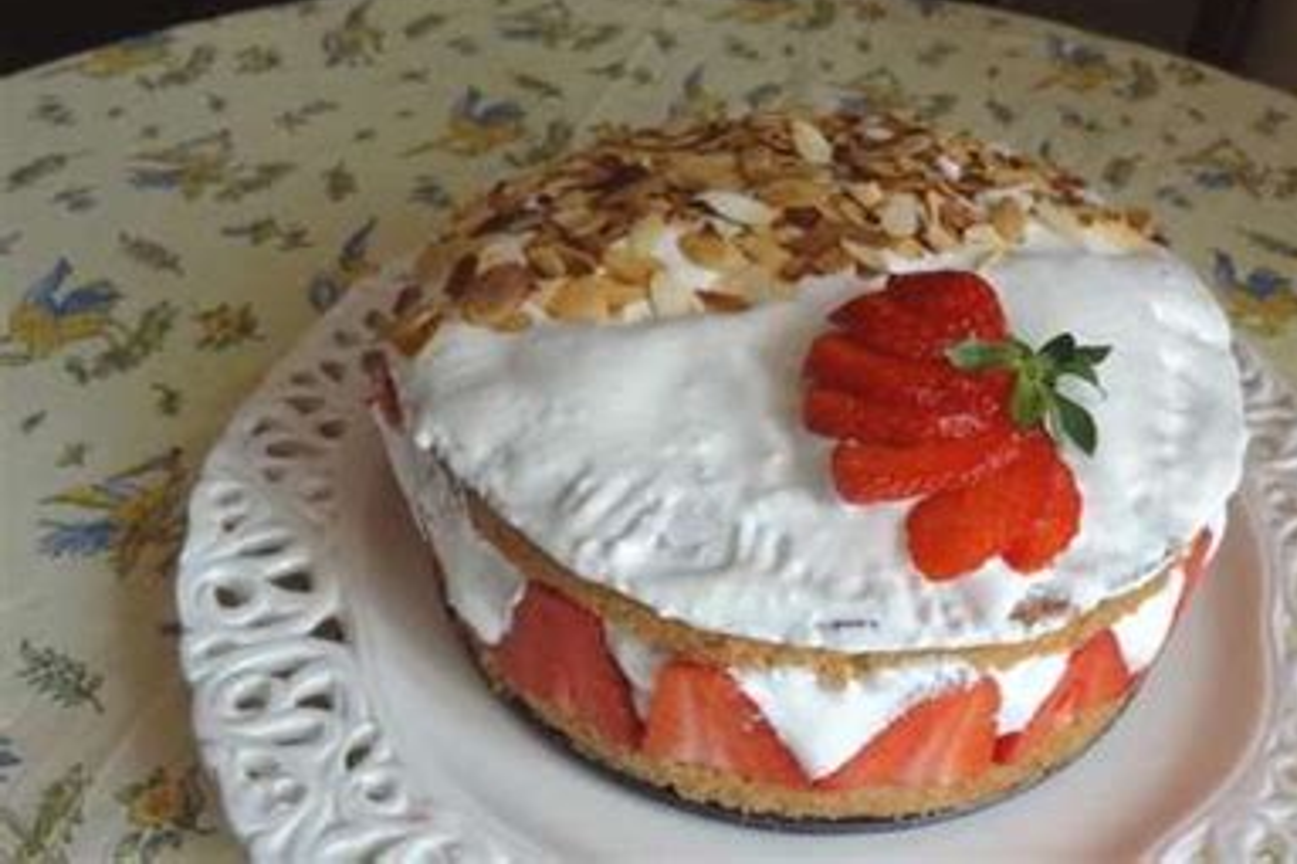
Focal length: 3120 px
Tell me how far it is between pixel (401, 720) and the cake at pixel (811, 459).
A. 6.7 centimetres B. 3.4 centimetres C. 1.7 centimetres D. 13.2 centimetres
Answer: D. 13.2 centimetres
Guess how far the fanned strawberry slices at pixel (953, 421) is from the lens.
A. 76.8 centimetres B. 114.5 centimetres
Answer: A. 76.8 centimetres
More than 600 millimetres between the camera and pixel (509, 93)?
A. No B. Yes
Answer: B. Yes
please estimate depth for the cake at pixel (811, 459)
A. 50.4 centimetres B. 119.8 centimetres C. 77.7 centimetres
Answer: C. 77.7 centimetres
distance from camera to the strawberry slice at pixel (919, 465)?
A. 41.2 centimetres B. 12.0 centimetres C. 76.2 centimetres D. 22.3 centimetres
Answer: C. 76.2 centimetres
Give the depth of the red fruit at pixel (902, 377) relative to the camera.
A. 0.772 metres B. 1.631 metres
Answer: A. 0.772 metres
